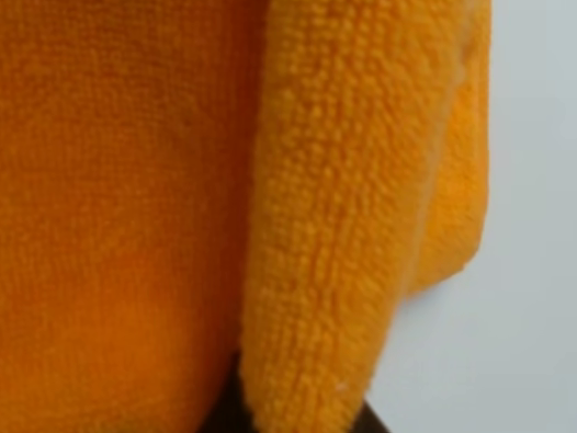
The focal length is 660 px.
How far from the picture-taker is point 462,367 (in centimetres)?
24.9

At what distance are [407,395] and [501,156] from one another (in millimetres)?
88

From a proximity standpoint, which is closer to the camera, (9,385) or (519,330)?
(9,385)

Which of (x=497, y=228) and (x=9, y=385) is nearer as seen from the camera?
(x=9, y=385)

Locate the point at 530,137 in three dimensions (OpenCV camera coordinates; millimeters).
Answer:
(82, -27, 228)

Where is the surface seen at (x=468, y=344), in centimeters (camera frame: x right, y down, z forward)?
(6.6, 4.7, 24.6)

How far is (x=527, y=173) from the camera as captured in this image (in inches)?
9.23

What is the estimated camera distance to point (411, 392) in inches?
9.23

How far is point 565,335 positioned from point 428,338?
93 mm

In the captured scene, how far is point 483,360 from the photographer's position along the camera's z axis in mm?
256

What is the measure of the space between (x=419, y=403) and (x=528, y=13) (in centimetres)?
13.6

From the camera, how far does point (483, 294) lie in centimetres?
24.2

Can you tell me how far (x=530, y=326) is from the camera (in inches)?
10.61

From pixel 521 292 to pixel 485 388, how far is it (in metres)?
0.041

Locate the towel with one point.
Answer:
(331, 215)

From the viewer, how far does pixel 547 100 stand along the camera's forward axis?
228 millimetres

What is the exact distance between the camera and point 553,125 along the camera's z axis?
0.234 meters
